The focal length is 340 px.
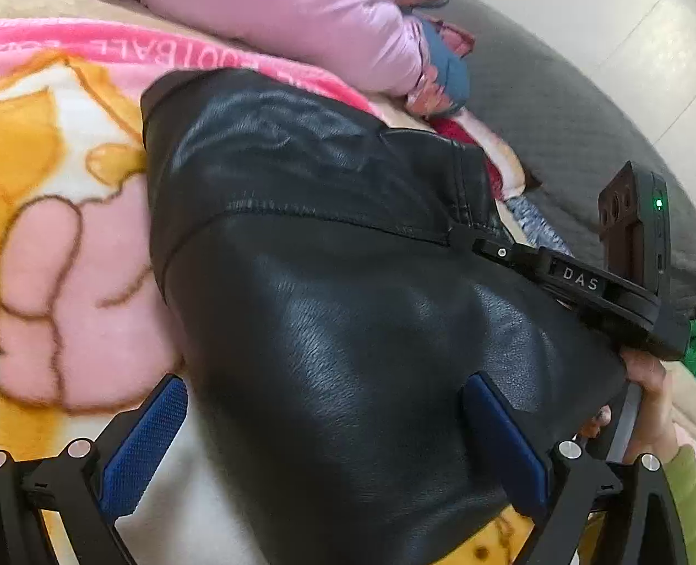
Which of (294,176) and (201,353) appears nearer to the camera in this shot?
(201,353)

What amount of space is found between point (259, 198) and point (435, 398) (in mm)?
109

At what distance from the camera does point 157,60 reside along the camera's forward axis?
30.1cm

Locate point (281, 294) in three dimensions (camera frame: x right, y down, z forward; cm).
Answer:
(-2.3, 0.4, 11.6)

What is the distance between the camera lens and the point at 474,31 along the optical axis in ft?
3.656

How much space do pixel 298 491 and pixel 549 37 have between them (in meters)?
1.799

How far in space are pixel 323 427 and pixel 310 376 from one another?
17 mm

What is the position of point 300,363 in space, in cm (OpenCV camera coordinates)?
(-1.5, 2.6, 10.7)

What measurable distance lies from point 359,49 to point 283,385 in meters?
0.741

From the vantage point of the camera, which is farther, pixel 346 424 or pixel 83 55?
pixel 83 55

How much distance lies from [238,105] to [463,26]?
1.545 metres

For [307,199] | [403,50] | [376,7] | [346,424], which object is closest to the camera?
[346,424]

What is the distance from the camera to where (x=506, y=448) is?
0.080 meters

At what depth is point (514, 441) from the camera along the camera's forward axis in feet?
0.255

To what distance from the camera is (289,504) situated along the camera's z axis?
0.319ft

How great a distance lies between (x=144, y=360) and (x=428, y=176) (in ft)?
0.655

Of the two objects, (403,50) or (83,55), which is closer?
(83,55)

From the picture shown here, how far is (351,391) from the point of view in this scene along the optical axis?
0.345 ft

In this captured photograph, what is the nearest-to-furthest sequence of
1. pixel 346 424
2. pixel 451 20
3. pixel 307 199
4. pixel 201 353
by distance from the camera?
pixel 346 424 → pixel 201 353 → pixel 307 199 → pixel 451 20

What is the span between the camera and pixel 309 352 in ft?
0.357

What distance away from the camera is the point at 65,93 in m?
0.198

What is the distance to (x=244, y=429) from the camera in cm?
11.0

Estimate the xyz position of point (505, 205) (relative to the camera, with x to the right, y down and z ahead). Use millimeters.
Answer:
(474, -229, 919)
